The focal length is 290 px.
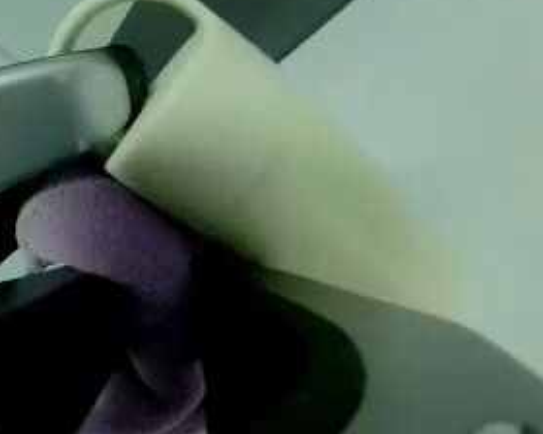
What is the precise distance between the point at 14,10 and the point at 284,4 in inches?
30.28

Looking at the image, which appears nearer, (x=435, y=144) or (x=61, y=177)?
(x=61, y=177)

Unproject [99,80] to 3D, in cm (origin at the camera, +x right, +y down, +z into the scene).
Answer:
(-3.7, -2.9, 5.2)

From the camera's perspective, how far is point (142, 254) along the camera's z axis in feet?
0.290

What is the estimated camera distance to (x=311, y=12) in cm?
38.3

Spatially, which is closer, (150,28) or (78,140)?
(78,140)

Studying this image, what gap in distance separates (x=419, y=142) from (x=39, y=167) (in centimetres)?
24.7

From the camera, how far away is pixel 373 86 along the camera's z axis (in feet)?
0.935

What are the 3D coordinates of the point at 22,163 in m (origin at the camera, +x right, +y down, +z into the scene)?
(-0.055, -0.009, 0.050)

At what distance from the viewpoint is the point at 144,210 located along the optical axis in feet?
0.286

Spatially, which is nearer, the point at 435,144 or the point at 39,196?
the point at 39,196

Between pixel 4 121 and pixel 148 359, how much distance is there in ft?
0.319

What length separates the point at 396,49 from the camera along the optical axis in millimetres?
277

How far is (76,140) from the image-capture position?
0.055 meters

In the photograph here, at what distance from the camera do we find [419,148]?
0.745 feet

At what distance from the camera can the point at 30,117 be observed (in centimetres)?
4.6

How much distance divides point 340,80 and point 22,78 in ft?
1.117

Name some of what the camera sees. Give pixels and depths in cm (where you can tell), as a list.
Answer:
- cloth [117, 258]: 8.5 cm
- cup [253, 154]
